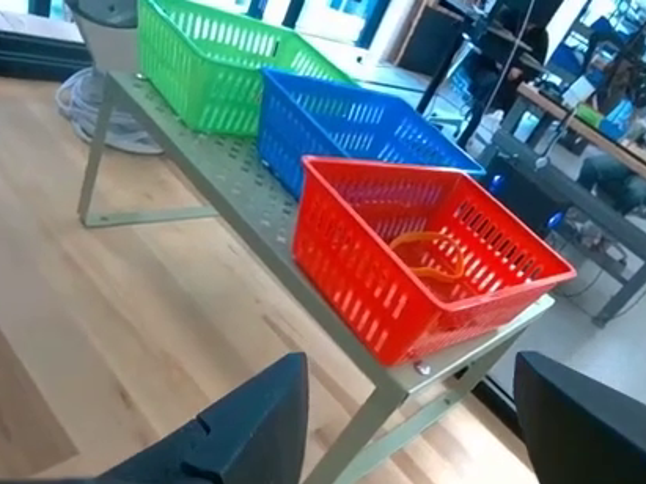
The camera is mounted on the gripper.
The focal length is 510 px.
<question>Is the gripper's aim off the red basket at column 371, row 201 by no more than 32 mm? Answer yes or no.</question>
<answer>Yes.</answer>
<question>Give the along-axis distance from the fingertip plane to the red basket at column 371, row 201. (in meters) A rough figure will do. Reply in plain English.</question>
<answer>To be level with the red basket at column 371, row 201, the gripper must still advance 0.21 m.</answer>
